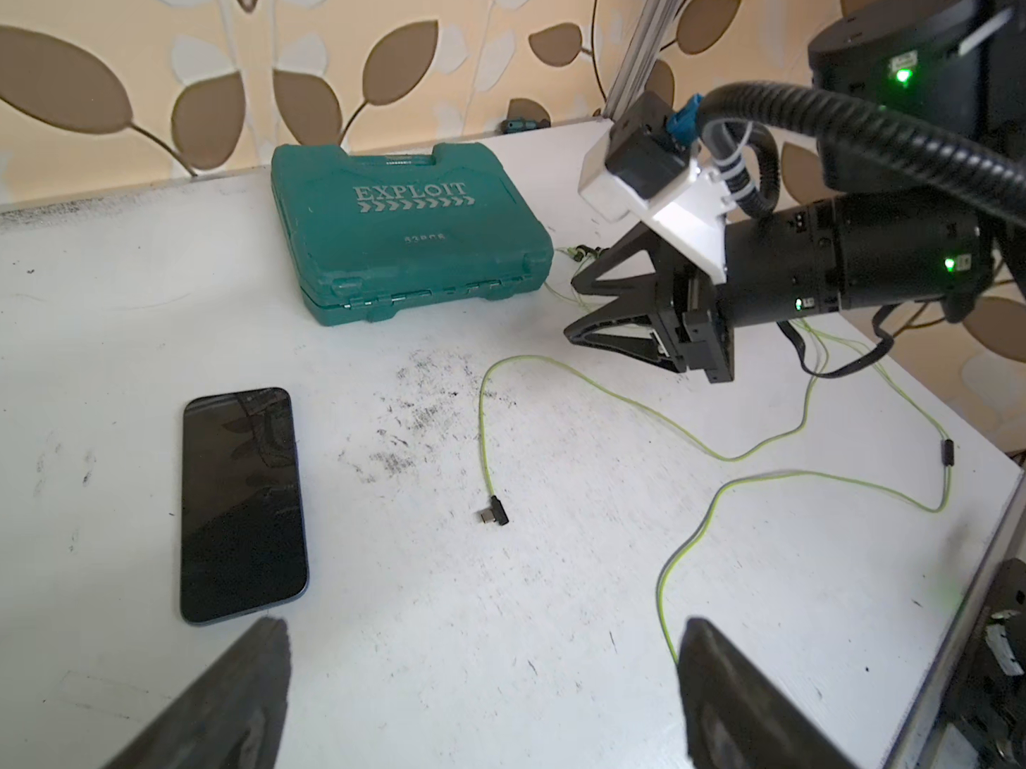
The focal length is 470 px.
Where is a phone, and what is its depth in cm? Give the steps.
Position in the image: (244, 551)
Edge pixels: (225, 394), (246, 612)
Size in pixels = sqrt((246 - 225)^2 + (612 - 394)^2) = 219 px
Real size: about 14.3 cm
Depth = focal length * real size / size in pixels = 470 * 14.3 / 219 = 30.7 cm
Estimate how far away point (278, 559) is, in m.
0.298
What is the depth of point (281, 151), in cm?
45.4
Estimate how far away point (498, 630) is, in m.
0.310
